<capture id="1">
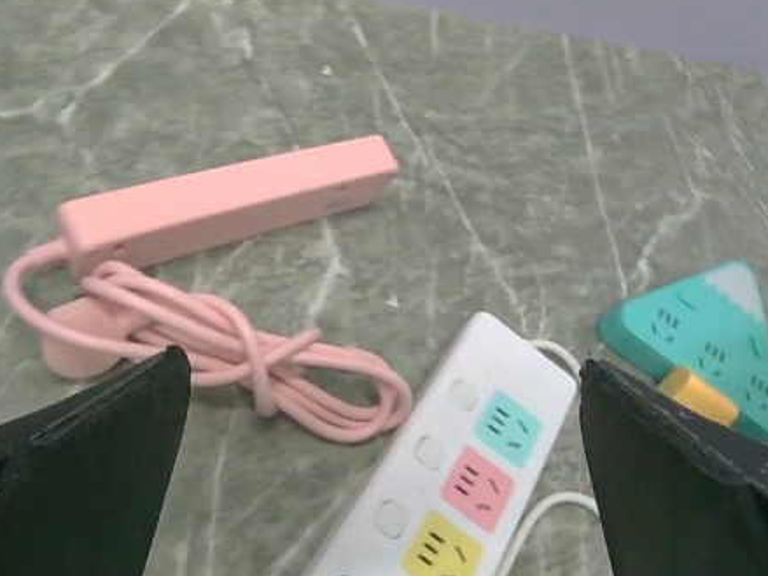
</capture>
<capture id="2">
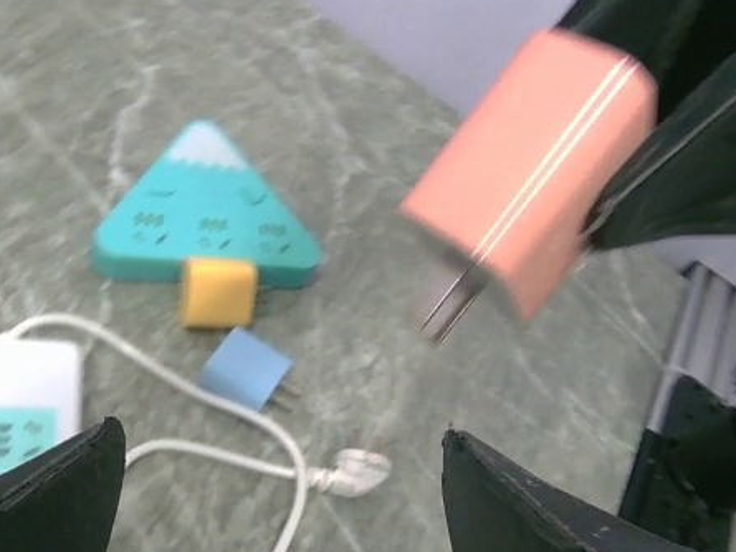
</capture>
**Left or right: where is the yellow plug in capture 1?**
Right.

